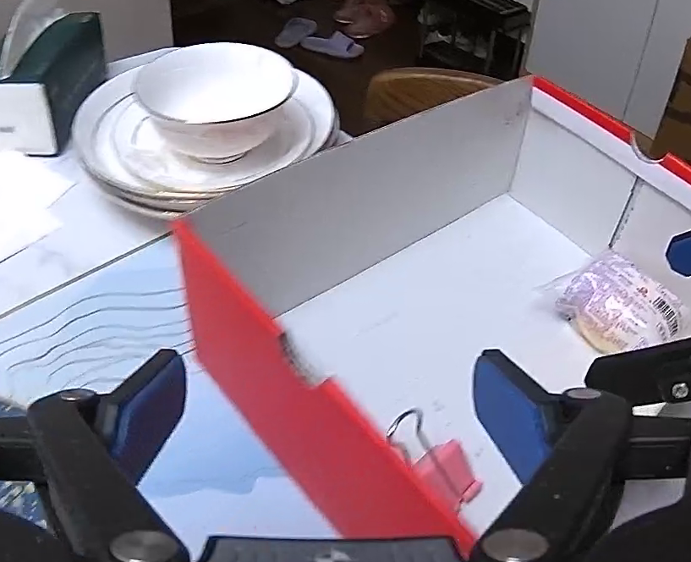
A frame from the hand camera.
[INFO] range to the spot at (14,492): 29.7 centimetres
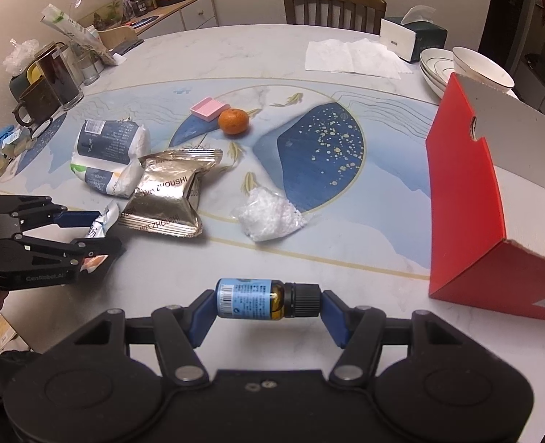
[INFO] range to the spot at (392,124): 32.0 centimetres
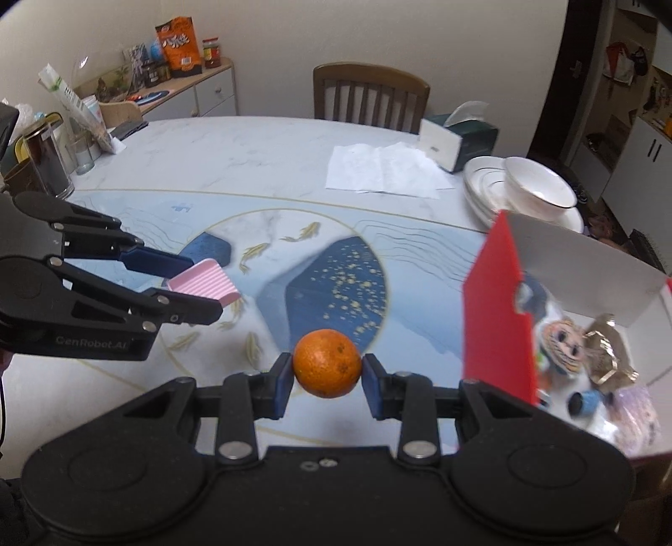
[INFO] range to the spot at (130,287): 31.2 centimetres
